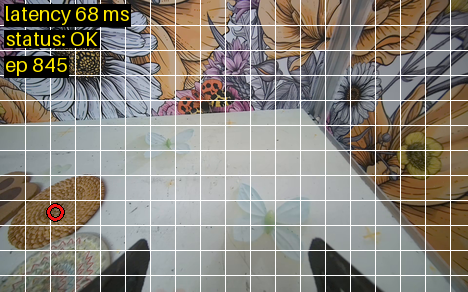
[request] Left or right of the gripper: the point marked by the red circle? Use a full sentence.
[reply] To reach the point marked by the red circle, the hand has to go left.
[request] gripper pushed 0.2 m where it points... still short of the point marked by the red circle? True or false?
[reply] false
